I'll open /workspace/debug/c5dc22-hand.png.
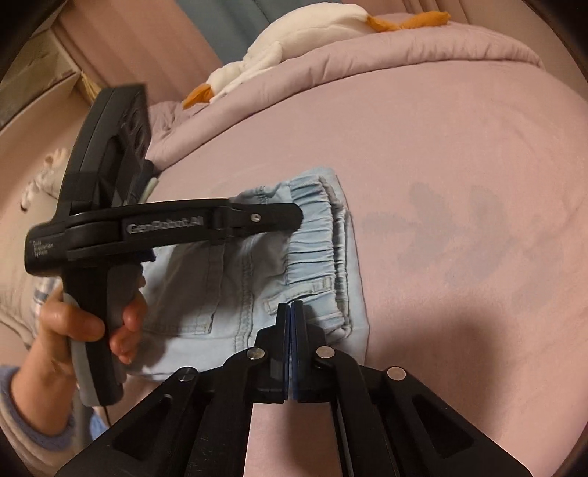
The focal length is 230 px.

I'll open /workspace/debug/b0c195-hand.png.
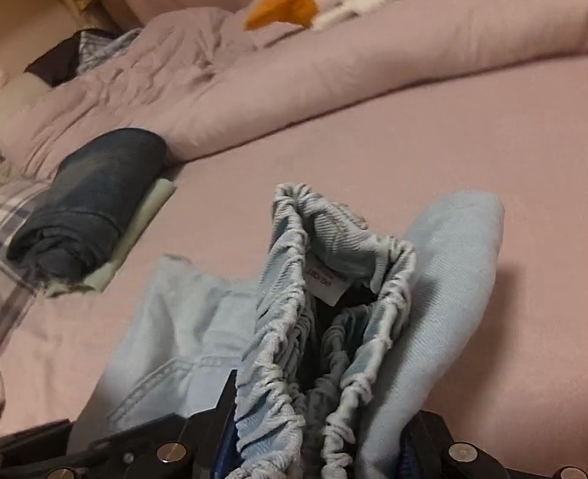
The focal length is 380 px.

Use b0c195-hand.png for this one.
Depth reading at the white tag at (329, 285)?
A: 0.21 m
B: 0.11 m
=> B
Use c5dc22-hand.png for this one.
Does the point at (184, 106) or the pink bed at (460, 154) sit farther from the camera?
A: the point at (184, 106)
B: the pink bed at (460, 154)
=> A
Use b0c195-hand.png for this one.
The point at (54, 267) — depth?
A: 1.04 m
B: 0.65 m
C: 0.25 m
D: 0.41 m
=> D
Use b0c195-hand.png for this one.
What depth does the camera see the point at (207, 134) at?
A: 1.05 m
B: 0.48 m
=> B
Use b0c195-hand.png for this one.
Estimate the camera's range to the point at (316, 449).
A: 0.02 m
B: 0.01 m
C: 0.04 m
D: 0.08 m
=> D
